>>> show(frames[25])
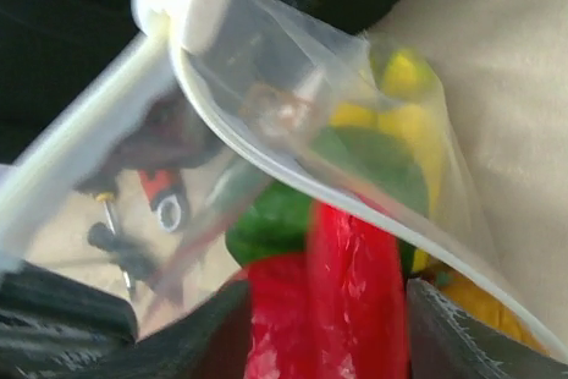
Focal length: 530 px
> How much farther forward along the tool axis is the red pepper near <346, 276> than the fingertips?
0.6 in.
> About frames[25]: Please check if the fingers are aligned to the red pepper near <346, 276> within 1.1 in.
Yes.
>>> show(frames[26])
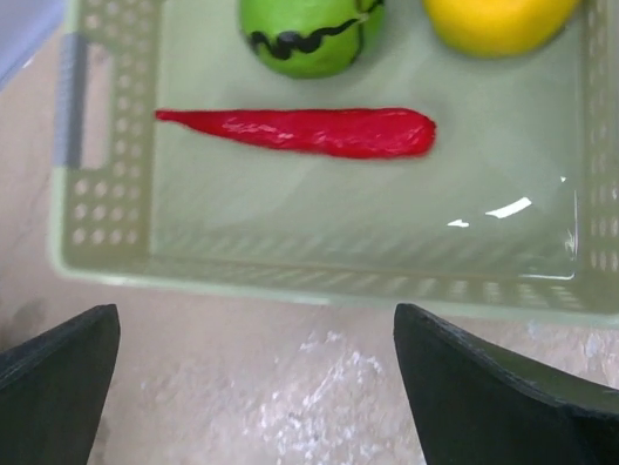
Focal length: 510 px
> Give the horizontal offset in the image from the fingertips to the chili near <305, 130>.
Right 1.2 in.
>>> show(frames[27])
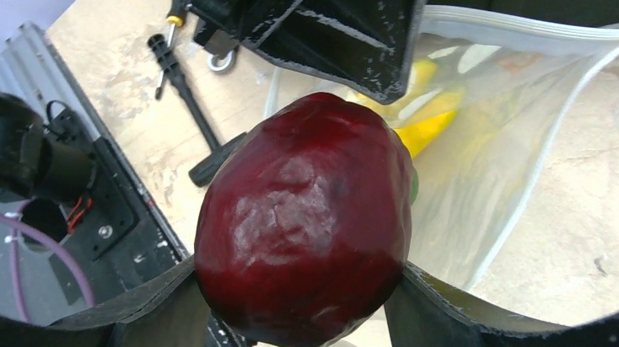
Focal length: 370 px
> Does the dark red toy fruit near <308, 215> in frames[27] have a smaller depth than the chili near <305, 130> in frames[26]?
Yes.
